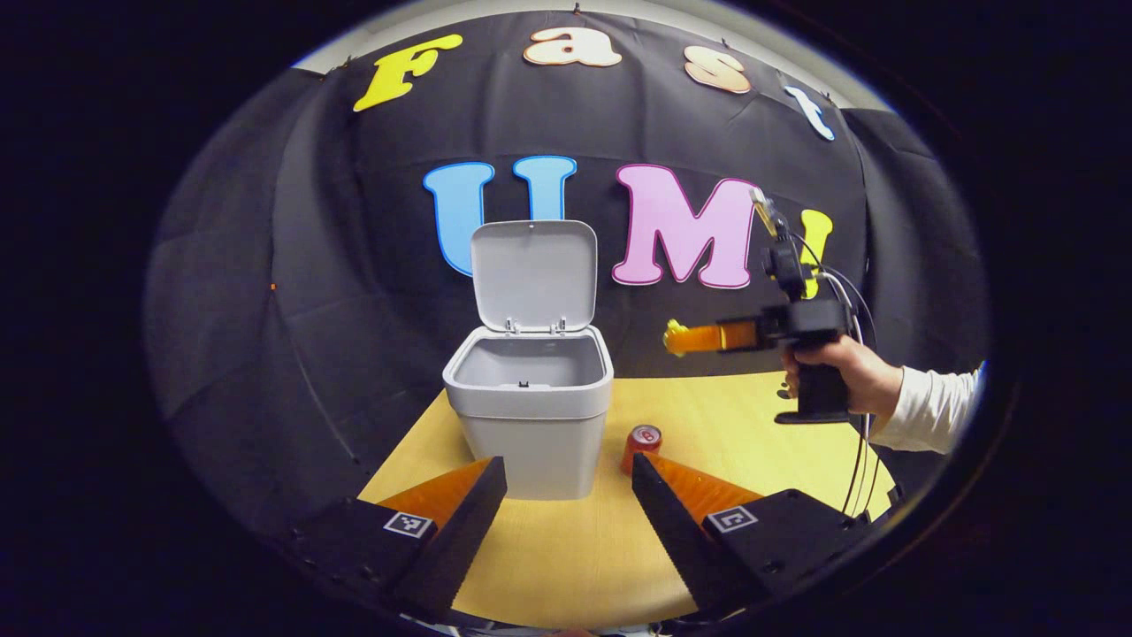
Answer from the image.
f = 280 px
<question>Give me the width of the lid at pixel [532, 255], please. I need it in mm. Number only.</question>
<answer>195</answer>
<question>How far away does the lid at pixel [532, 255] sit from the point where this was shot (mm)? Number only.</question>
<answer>412</answer>
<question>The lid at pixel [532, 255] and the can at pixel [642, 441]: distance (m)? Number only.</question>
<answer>0.385</answer>
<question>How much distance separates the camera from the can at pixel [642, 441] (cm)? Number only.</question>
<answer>43.0</answer>
